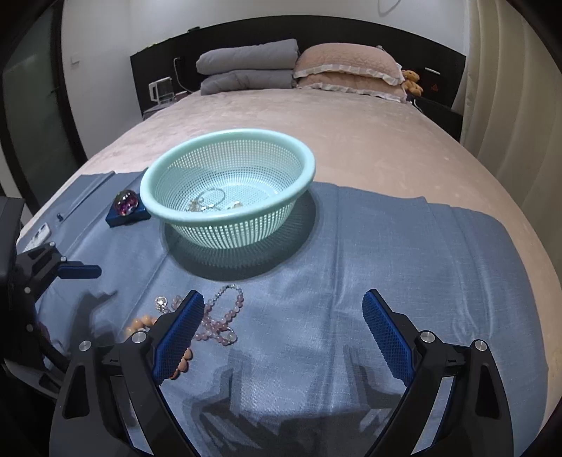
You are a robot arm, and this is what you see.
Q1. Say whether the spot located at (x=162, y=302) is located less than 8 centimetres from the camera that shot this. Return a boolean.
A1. False

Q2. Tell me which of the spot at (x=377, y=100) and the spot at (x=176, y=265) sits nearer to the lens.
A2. spot at (x=176, y=265)

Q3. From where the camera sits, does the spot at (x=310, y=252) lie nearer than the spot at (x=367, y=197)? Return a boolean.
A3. True

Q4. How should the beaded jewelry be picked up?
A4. Gently, without snagging or pulling the string.

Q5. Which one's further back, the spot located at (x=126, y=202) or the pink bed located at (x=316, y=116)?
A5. pink bed

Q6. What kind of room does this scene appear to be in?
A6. It appears to be a bedroom.

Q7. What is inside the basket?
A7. A thin piece of jewelry that looks like a bracelet or chain is in the basket.

